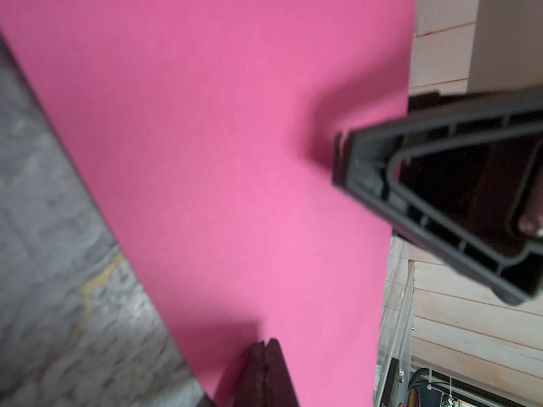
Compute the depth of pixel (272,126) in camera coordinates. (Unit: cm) Pixel (272,126) sits about 7.1 cm away.
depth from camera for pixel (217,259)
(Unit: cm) Roughly 7.4 cm.
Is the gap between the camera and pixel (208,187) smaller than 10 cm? Yes.
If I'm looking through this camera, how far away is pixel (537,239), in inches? It's 3.3 in away.
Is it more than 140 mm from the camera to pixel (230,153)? No.
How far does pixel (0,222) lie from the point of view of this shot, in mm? Maybe 39 mm.
